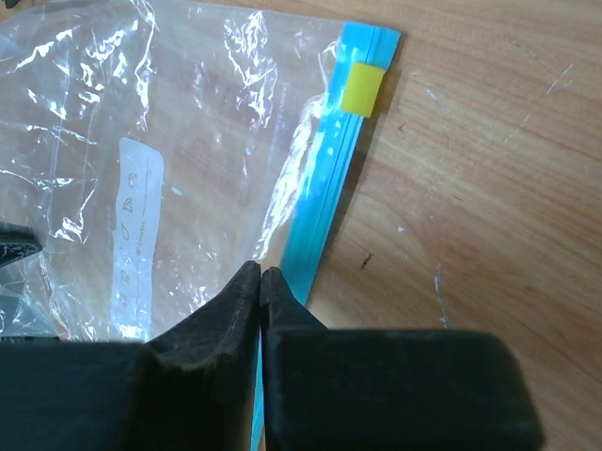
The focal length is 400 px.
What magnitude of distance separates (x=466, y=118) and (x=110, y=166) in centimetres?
19.3

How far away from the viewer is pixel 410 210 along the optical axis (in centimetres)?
12.5

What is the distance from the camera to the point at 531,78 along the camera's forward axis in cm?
10.0

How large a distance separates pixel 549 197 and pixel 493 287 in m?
0.028

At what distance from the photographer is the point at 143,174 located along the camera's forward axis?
20.8 cm

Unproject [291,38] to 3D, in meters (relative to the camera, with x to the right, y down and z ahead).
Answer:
(-0.004, -0.064, 0.138)

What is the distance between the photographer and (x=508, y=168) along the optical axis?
10.7cm

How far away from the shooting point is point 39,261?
286 mm

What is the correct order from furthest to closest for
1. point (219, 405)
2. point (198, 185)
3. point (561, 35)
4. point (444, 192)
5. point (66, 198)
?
point (66, 198) > point (198, 185) > point (444, 192) > point (561, 35) > point (219, 405)

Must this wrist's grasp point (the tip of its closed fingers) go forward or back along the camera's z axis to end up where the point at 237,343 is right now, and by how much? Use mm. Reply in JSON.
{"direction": "back", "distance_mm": 67}

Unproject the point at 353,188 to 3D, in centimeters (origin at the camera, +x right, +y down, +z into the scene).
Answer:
(1.7, -1.2, 13.5)

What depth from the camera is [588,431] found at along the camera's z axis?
10.7 cm

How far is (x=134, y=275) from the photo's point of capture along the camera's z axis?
231mm

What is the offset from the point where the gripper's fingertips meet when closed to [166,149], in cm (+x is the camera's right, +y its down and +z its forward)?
(-5.0, -5.4, 4.4)

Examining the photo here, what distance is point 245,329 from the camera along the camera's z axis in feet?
0.310

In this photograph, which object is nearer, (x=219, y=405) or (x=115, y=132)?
(x=219, y=405)

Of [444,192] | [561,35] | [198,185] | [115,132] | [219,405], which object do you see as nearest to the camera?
[219,405]

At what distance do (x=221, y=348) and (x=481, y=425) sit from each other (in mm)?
51

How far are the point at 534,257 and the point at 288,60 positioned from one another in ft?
0.323

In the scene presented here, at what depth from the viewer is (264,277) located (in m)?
0.128

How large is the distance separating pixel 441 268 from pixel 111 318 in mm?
218

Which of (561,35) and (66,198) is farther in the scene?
(66,198)

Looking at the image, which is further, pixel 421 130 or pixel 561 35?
pixel 421 130

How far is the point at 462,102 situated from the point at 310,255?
6.8 centimetres

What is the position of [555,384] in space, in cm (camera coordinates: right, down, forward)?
(6.7, 4.2, 11.0)

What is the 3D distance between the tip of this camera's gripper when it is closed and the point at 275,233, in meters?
0.018

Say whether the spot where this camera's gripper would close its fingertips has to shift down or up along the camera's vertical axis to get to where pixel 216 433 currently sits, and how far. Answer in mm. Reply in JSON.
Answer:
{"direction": "down", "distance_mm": 17}
